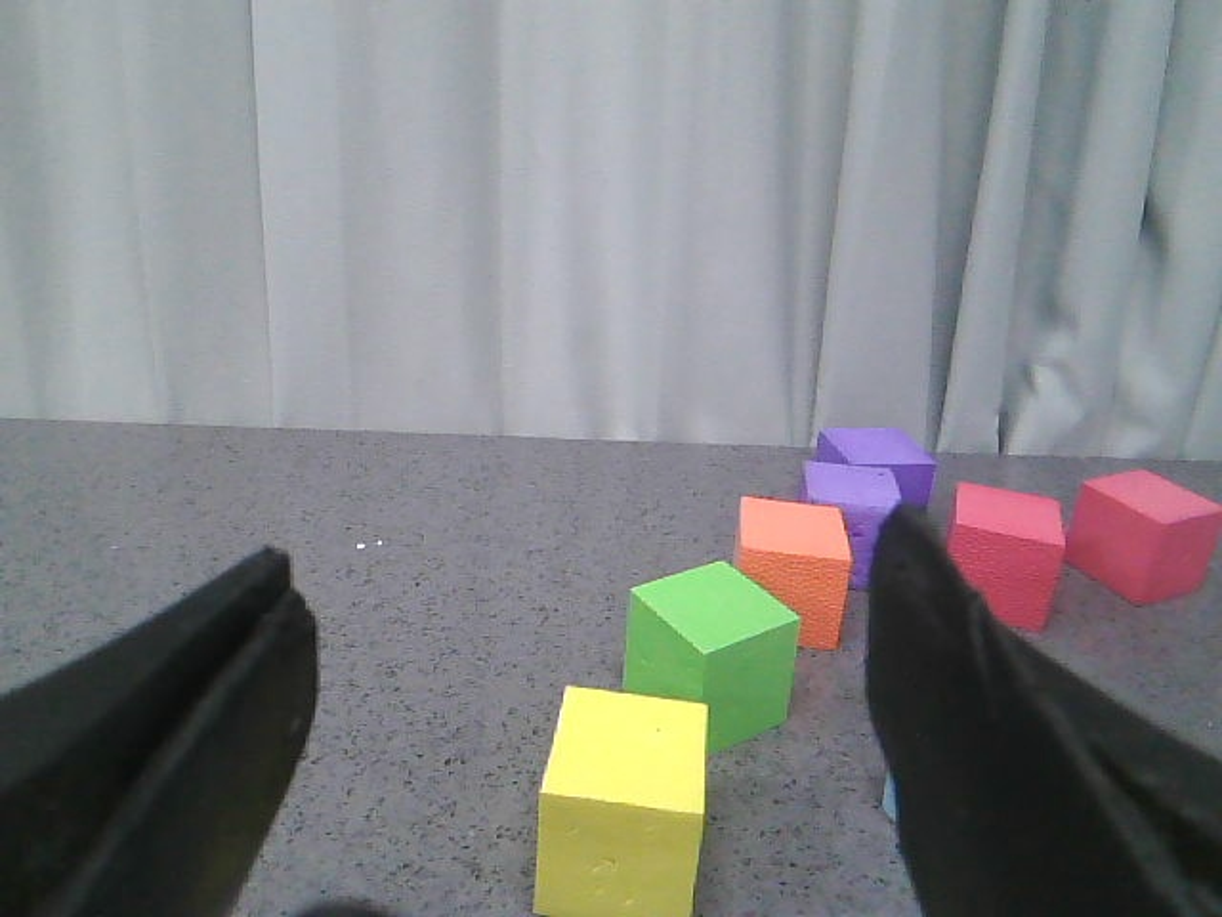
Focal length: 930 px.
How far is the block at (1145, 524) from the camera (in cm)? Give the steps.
Real size ≈ 8.3 cm
Edge pixels: (1116, 591), (1166, 480)
Apparent size = sqrt((1166 - 1116)^2 + (591 - 480)^2) = 122 px
Distance from the camera = focal length * real size / apparent size = 930 * 8.3 / 122 = 63.3 cm
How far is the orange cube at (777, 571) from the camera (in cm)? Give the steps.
Real size ≈ 6.1 cm
Edge pixels: (737, 566), (848, 580)
Apparent size = sqrt((848 - 737)^2 + (580 - 566)^2) = 112 px
Distance from the camera = focal length * real size / apparent size = 930 * 6.1 / 112 = 50.7 cm
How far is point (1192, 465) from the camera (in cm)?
81.0
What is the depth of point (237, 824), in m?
0.088
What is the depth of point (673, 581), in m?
0.475
